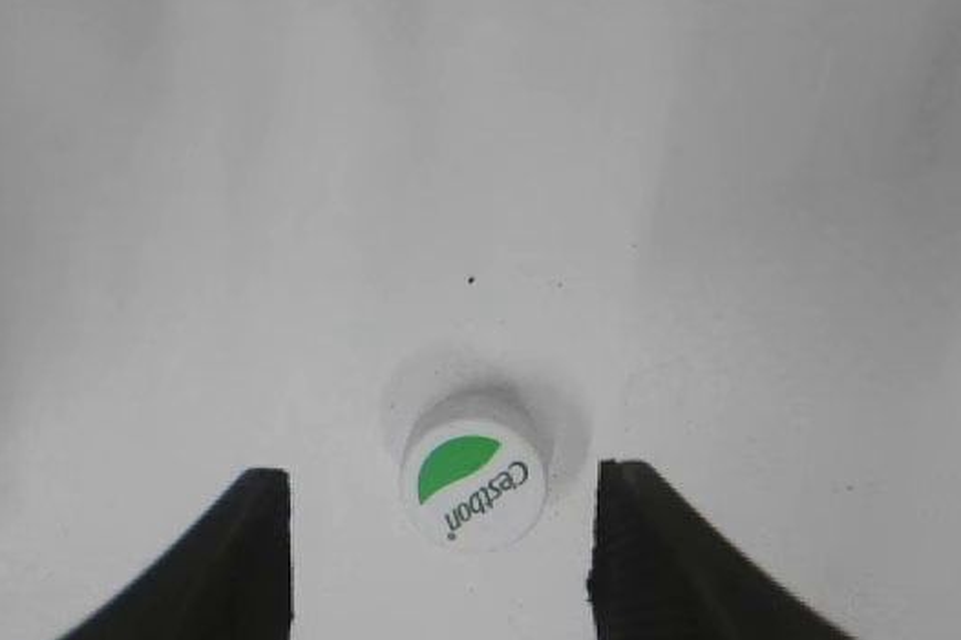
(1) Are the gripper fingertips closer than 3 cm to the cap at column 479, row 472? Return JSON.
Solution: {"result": false}
